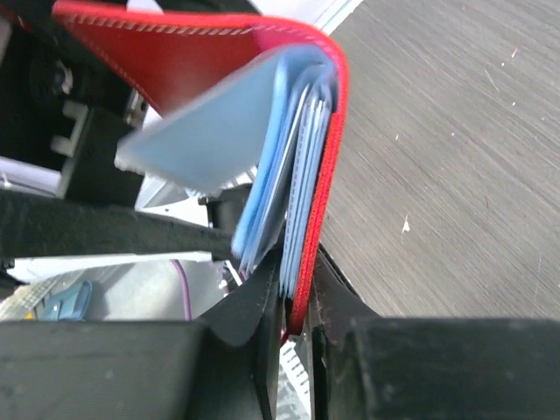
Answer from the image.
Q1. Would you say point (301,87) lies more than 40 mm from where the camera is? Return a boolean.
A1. True

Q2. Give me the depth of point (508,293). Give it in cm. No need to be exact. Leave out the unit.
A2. 38

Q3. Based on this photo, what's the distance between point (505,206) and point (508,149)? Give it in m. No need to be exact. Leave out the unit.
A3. 0.07

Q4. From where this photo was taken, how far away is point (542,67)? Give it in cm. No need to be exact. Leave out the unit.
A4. 42

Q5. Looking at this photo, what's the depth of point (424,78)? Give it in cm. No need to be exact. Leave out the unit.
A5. 49

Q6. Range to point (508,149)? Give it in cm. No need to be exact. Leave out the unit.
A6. 42

